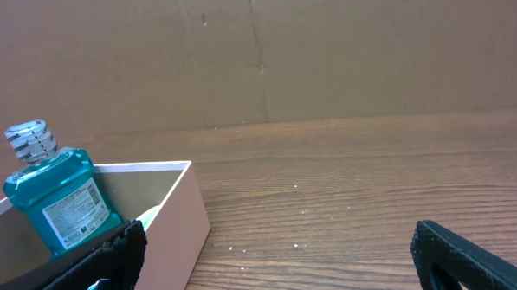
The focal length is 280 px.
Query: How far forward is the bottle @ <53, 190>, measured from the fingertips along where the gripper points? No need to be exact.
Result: roughly 6 inches
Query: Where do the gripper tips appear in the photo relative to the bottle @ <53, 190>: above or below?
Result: below
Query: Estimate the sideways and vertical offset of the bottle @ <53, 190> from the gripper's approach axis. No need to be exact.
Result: 9 inches left / 4 inches down
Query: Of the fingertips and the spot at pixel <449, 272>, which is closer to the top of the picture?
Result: the fingertips
